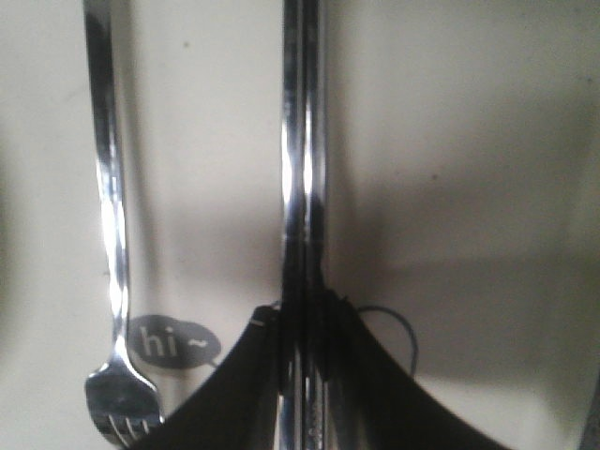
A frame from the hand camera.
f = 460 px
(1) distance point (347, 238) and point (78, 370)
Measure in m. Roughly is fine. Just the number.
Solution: 0.10
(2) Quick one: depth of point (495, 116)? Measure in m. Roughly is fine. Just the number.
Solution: 0.11
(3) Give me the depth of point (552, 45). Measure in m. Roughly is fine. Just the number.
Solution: 0.10
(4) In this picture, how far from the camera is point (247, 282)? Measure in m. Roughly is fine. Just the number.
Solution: 0.13
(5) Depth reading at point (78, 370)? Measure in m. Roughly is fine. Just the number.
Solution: 0.15
